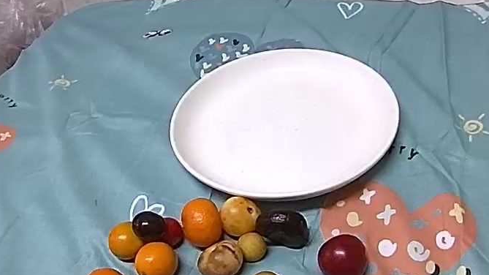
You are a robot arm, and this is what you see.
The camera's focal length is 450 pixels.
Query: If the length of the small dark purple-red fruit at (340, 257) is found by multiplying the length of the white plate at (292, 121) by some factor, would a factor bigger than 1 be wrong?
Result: Yes
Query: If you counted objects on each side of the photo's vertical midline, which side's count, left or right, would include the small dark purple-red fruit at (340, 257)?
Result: Right
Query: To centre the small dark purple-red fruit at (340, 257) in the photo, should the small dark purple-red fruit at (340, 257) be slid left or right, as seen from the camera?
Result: Left
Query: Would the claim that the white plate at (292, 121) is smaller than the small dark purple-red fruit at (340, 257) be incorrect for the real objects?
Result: Yes
